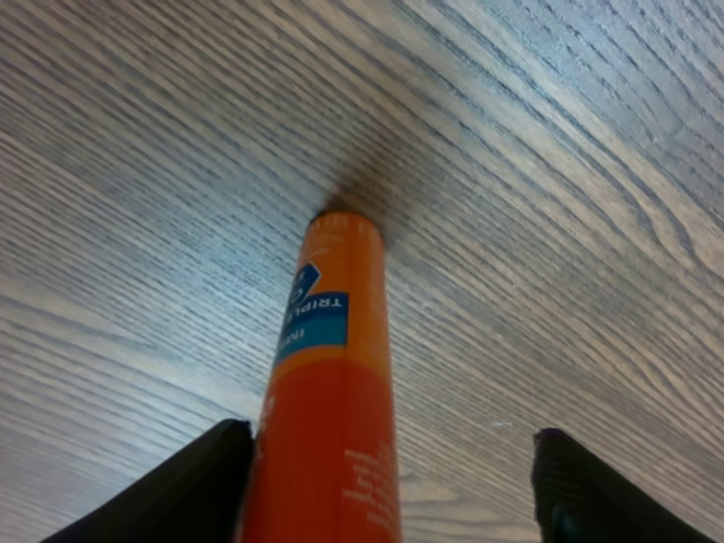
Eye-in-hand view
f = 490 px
[INFO] point (322, 391) camera range: 4 inches.
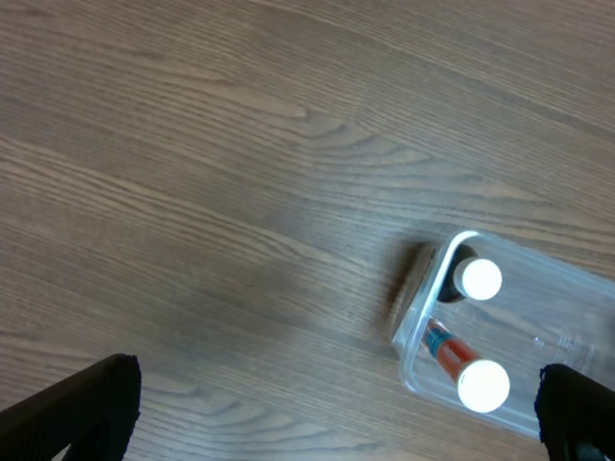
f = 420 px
[INFO] point (604, 172) camera range: 16 inches.
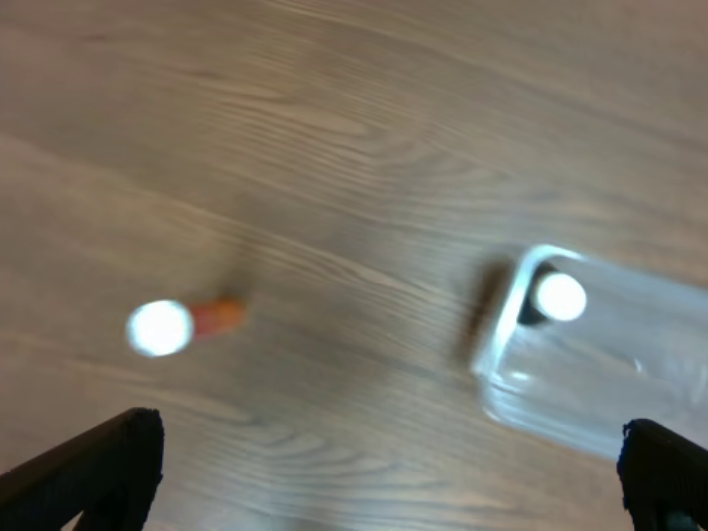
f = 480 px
[INFO] point (167, 398) camera range: 18 inches.
